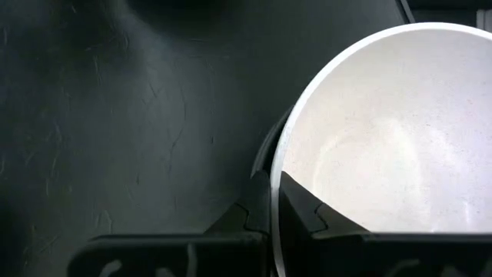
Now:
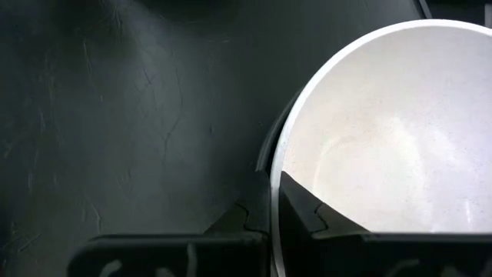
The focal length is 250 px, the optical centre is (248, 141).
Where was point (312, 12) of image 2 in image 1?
[304, 28]
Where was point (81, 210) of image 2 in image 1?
[94, 214]
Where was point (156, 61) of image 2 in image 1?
[161, 76]
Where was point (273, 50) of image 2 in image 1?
[268, 64]
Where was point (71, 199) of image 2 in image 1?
[85, 205]
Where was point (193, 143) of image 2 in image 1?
[196, 151]
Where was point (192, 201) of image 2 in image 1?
[196, 205]
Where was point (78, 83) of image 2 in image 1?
[89, 98]
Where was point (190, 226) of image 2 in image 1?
[194, 228]
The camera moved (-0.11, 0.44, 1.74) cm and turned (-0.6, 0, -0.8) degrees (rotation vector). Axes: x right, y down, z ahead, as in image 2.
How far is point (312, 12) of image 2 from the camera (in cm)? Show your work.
In image 1: (304, 28)
Lens distortion: small
With the camera's turn undone = (304, 28) rotated by (0.6, 0, 0.8) degrees = (306, 26)
Disparity in y = 26 - 12 = 14 px
Pixels from centre = 26 - 141 = -115 px
Depth = (focal length · move down - pixels from centre · move ahead) / disparity = (250 · 0.44 - (-115) · 1.74) / 14 = (110 - (-200.1)) / 14 = 310.1 / 14 = 22.2 cm
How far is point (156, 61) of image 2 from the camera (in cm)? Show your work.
In image 1: (161, 76)
Lens distortion: small
With the camera's turn undone = (161, 76) rotated by (0.6, 0, 0.8) degrees = (162, 72)
Disparity in y = 72 - 61 = 11 px
Pixels from centre = 72 - 141 = -69 px
Depth = (focal length · move down - pixels from centre · move ahead) / disparity = (250 · 0.44 - (-69) · 1.74) / 11 = (110 - (-120.06)) / 11 = 230.06 / 11 = 20.9 cm
